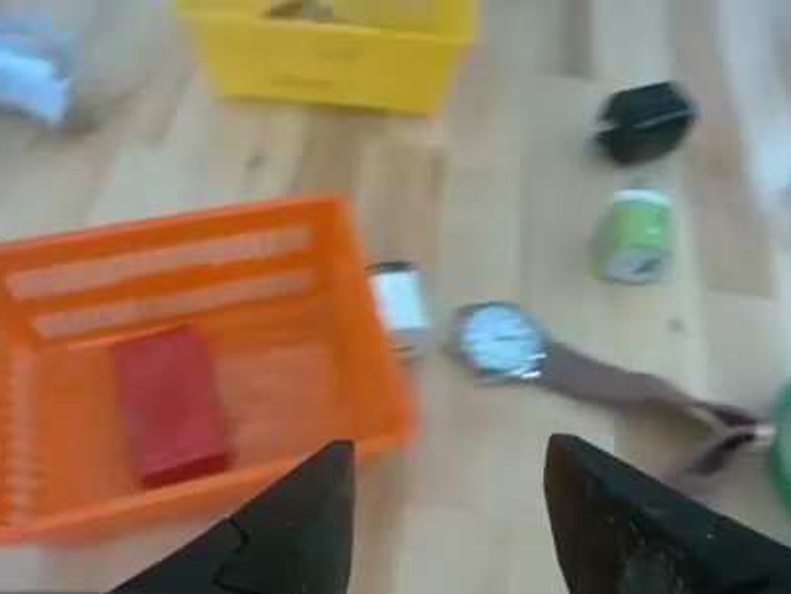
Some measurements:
gripper needs to line up with the red block near <170, 398>. which way should it move sideways, left or right?
=> left
If the robot picked up the red block near <170, 398>, would it need to carry it left or right to reach the watch near <501, 341>?
=> right
Would advancing the gripper 270 mm along its pointing direction carry the fingertips beyond the point level with the red block near <170, 398>?
=> yes
